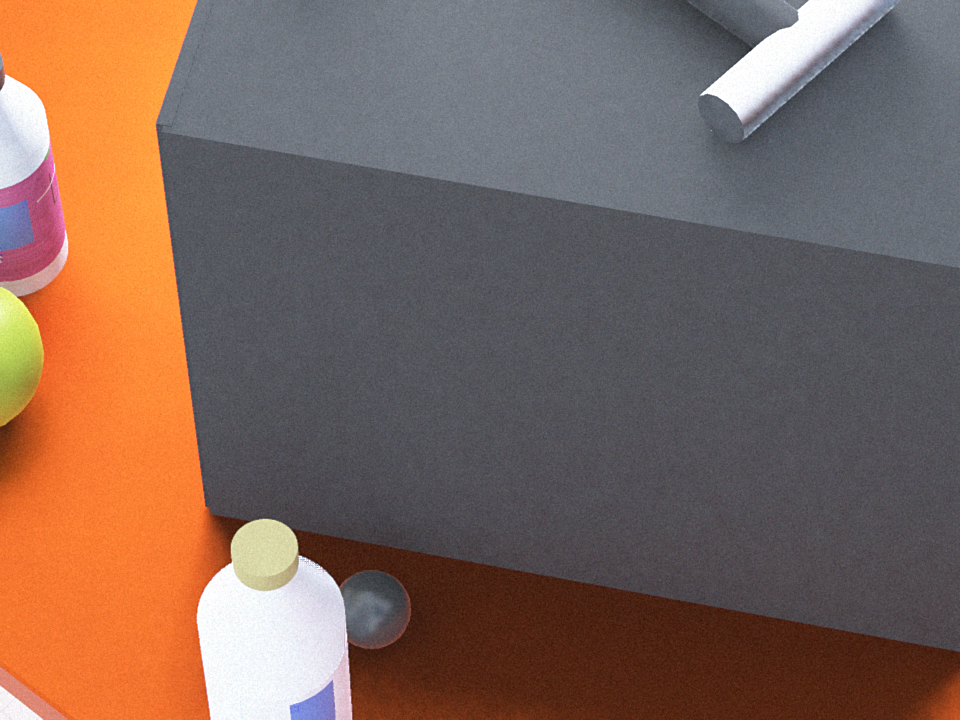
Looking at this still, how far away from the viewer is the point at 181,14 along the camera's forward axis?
1883 millimetres

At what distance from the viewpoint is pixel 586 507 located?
5.279 feet

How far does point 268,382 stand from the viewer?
157.6 centimetres

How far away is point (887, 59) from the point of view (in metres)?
1.448

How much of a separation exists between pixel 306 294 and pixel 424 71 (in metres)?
0.129

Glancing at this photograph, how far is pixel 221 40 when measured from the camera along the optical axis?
1.453 m

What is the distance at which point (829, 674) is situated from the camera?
1.641m

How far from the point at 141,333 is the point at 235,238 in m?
0.289

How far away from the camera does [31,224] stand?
172.6 centimetres

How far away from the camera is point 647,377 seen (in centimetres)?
150.3

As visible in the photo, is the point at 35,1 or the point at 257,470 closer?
the point at 257,470

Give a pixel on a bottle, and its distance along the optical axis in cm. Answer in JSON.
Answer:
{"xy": [274, 633], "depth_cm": 146.7}

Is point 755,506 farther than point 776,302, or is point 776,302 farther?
point 755,506

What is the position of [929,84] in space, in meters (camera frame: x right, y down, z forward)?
(0.200, -0.123, 1.440)

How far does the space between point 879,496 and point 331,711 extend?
28.1 centimetres

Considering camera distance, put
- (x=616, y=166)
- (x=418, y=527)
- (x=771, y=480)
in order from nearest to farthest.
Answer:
(x=616, y=166), (x=771, y=480), (x=418, y=527)

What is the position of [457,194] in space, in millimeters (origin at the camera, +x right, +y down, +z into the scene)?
(-10, -73, 1416)

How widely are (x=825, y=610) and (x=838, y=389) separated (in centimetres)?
20.1
